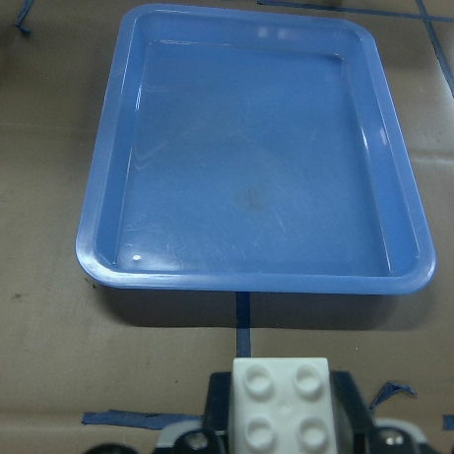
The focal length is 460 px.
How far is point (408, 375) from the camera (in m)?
0.325
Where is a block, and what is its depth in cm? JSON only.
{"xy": [281, 404], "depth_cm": 13.9}
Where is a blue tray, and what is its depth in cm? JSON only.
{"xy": [250, 169], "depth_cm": 41.2}
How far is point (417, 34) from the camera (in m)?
0.560
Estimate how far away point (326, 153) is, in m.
0.433
